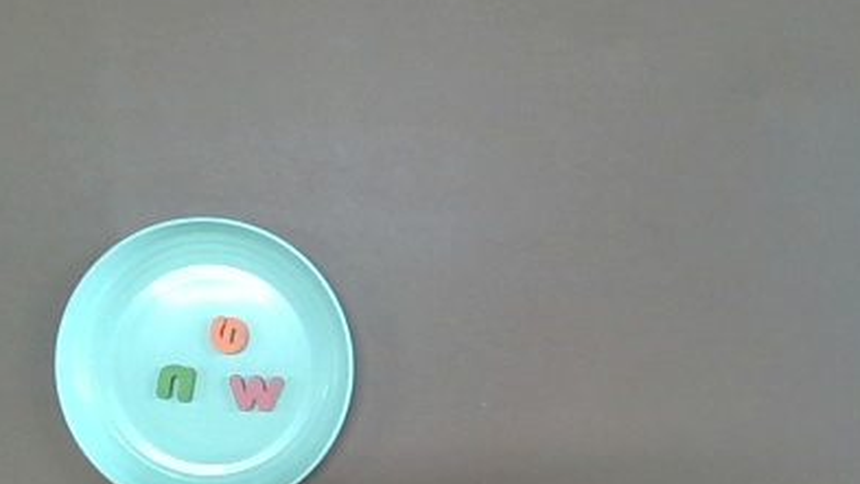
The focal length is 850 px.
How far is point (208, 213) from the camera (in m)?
0.583
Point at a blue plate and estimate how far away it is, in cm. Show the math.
Location: (204, 349)
Endpoints: (98, 260), (310, 472)
Apparent size = sqrt((310 - 98)^2 + (472 - 260)^2) = 300 px
Actual size ≈ 19.9 cm
Distance = focal length * actual size / apparent size = 850 * 19.9 / 300 = 56.4 cm
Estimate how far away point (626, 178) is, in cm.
58.1
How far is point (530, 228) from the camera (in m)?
0.583
